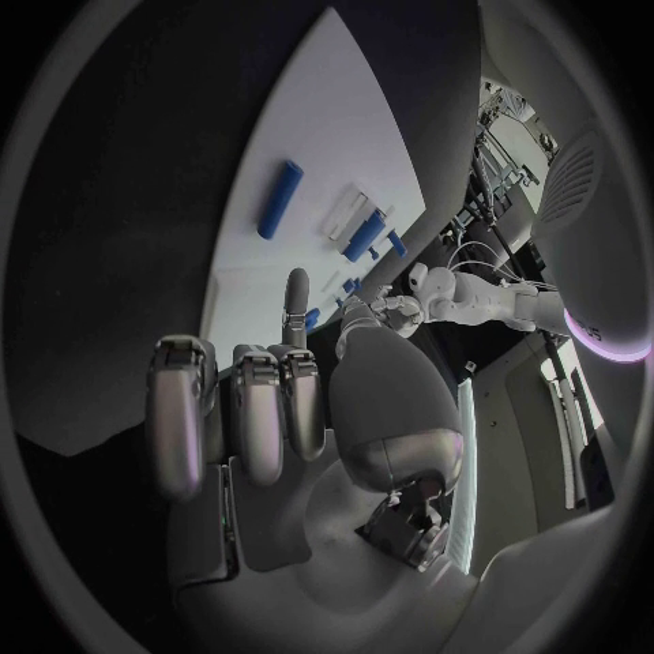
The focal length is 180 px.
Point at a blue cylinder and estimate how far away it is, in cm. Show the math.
Pixel: (292, 173)
Opposite edges: (261, 235), (295, 165)
Size in pixels = sqrt((295 - 261)^2 + (235 - 165)^2) = 78 px
True size ≈ 4.9 cm
Distance = focal length * true size / size in pixels = 180 * 4.9 / 78 = 11.3 cm
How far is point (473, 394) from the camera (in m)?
2.434
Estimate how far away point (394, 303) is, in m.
0.386
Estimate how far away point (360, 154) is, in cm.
13.7
